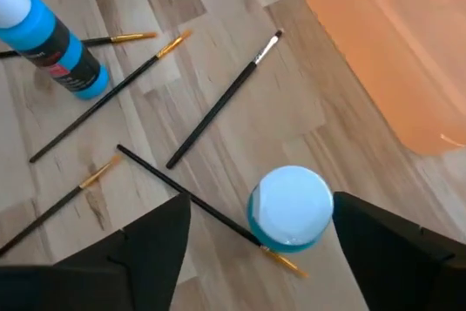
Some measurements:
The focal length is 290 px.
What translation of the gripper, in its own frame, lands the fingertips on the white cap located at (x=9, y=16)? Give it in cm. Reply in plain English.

Shift 13.6 cm to the left, 7.2 cm up and 7.3 cm forward.

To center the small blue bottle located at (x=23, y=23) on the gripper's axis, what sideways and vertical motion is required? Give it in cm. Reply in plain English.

The in-plane displacement from the gripper axis to the small blue bottle located at (x=23, y=23) amounts to 13.4 cm to the left and 6.9 cm up.

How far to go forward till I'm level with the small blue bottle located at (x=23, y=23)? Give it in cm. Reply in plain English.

I'd say 7.9 cm.

